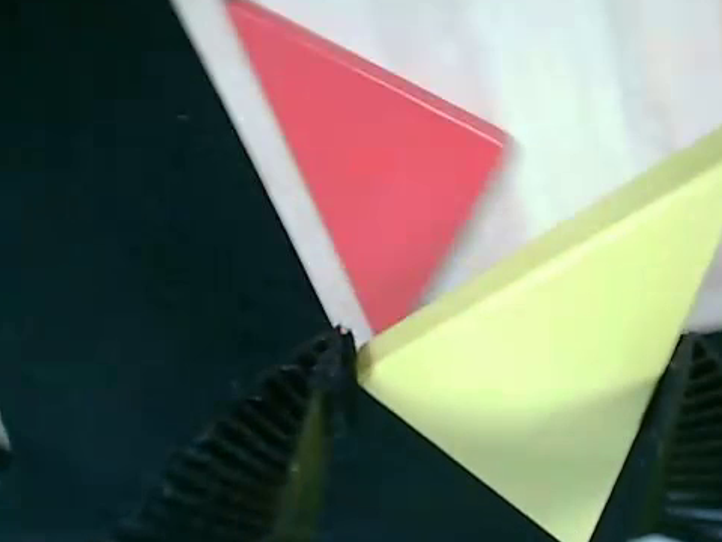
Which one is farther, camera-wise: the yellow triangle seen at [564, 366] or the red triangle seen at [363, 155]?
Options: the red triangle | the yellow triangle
the red triangle
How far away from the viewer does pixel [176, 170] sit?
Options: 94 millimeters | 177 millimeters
177 millimeters
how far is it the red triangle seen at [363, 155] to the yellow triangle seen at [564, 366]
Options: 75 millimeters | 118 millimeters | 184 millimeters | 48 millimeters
75 millimeters
